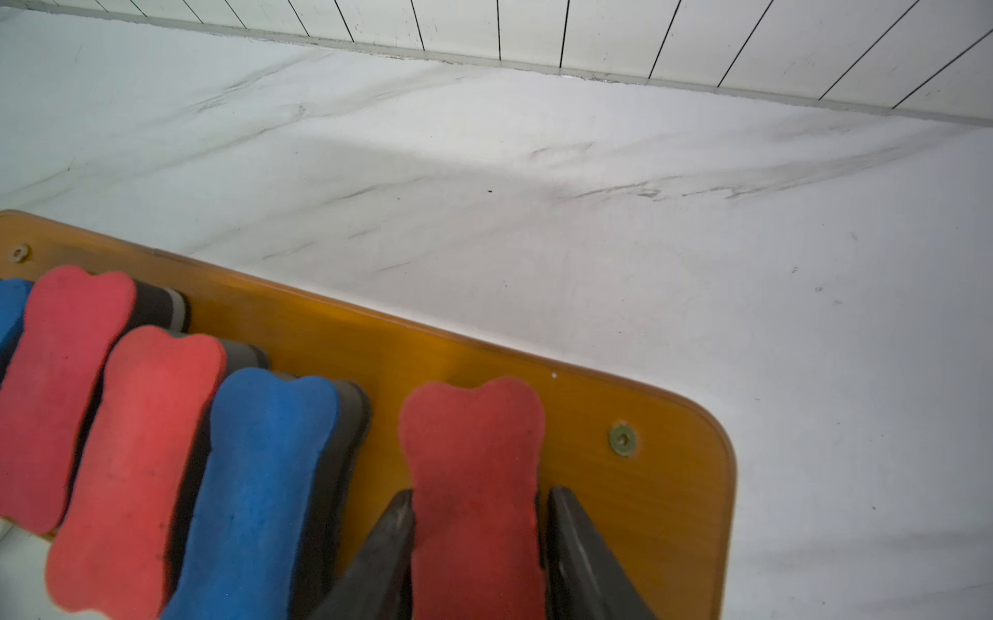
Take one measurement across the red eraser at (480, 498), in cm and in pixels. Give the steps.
True span ≈ 2.9 cm
Edges: (413, 499), (535, 498)
Apparent span = √((535 − 413)² + (499 − 498)²) = 122 px
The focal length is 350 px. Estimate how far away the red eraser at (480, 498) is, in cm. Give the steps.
Depth = focal length × true span / apparent span = 350 × 2.9 / 122 = 8.3 cm
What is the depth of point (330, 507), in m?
0.096
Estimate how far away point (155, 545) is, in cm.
8.9
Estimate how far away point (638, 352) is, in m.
0.246
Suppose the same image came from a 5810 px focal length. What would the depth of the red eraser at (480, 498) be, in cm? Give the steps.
Depth = focal length × true span / apparent span = 5810 × 2.9 / 122 = 138.1 cm
